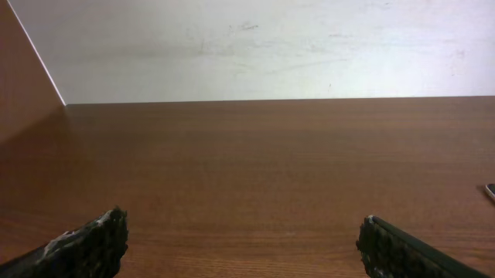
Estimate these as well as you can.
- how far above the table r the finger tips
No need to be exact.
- I'd estimate 17 centimetres.
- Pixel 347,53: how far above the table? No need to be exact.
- Its height is 11 centimetres.
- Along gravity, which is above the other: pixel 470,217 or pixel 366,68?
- Pixel 366,68 is higher.
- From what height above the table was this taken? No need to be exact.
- It's 25 centimetres up.
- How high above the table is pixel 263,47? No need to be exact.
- Its height is 13 centimetres.
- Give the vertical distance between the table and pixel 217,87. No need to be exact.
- Its height is 4 centimetres.
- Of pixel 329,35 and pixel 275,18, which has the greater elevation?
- It's pixel 275,18.
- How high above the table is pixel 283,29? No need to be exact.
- Its height is 16 centimetres.
